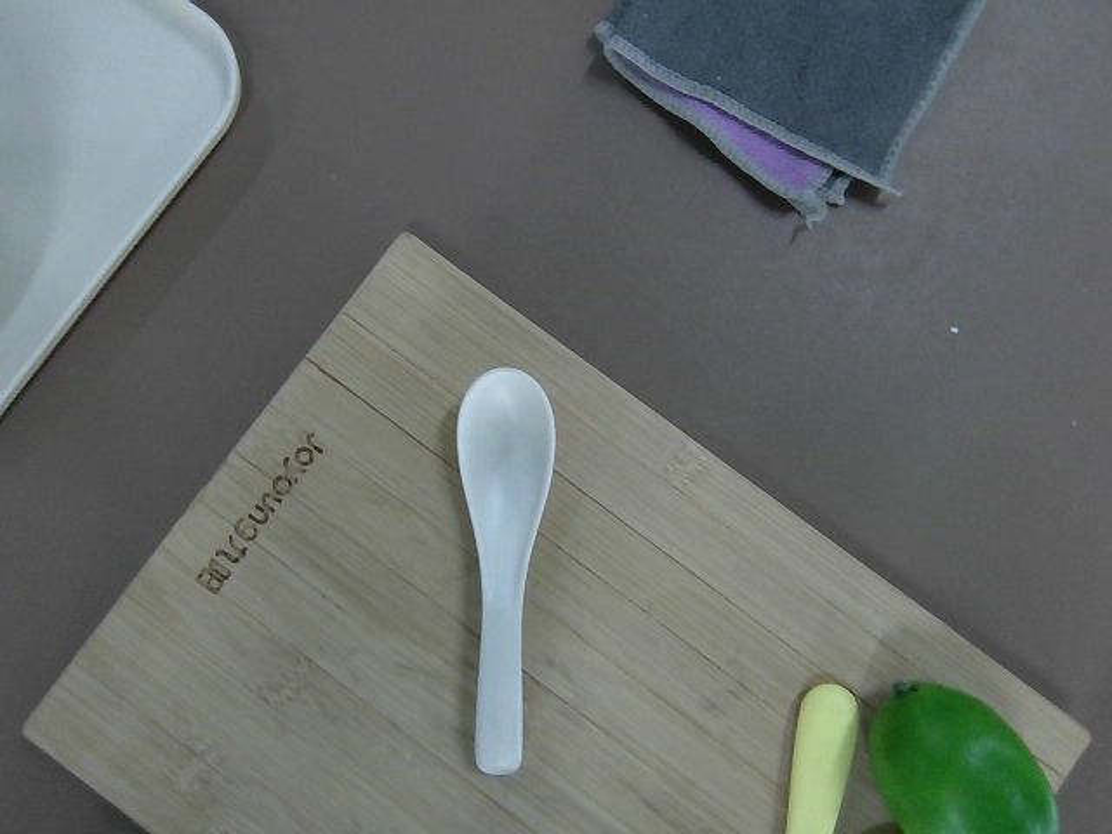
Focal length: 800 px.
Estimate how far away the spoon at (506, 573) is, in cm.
29.0
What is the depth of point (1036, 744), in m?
0.303
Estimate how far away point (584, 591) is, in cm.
30.5
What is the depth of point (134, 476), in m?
0.320
